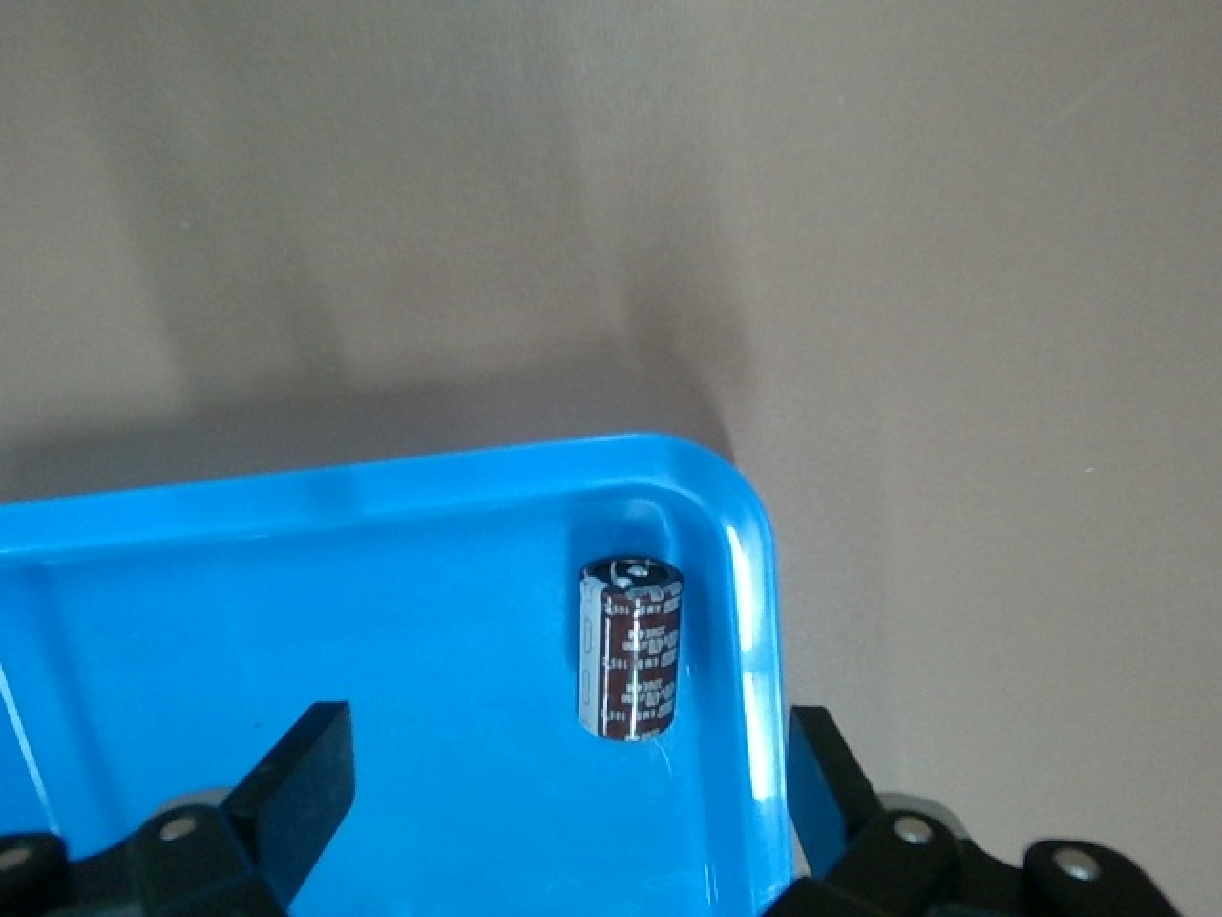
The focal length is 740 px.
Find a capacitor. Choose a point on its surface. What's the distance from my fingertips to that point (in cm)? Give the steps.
Where the fingertips would meet: pixel (570, 746), depth ≈ 16.4 cm
Capacitor: pixel (631, 593), depth ≈ 20.1 cm
Ahead = object depth − fingertip depth = 20.1 − 16.4 = 3.7 cm
Right of the fingertips ≈ 1.4 cm
Down from the fingertips ≈ -2.8 cm
Straight-line distance = √(ahead² + right² + down²) = √(3.7² + 1.4² + (-2.8)²) = 4.8 cm
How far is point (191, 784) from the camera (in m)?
0.242
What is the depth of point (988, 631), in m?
0.240
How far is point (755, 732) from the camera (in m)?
0.206
